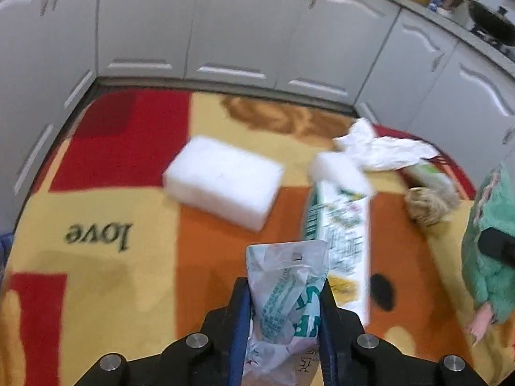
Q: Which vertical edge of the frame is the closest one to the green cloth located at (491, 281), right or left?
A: Right.
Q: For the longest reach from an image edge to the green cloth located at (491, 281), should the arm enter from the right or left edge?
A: Left.
